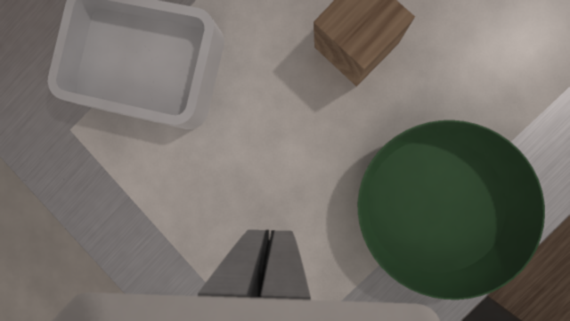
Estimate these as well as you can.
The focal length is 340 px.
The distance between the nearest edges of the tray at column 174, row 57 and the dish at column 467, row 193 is 13.1 centimeters.
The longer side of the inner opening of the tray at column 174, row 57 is 10.8 centimeters.
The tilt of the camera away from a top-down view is 6°.
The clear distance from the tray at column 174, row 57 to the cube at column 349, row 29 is 7.4 centimeters.
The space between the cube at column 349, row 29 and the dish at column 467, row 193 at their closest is 4.8 centimeters.
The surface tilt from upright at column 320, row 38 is 0°.
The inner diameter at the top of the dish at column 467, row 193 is 11.8 centimeters.
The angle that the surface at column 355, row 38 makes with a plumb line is 90°.
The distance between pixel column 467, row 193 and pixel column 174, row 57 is 25.1 centimeters.
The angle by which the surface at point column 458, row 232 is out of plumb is 90°.
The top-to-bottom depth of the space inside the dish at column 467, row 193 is 2.7 centimeters.
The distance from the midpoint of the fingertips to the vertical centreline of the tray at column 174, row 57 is 17.2 centimeters.
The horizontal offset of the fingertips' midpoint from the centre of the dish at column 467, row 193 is 10.7 centimeters.
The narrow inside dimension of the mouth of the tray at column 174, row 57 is 7.5 centimeters.
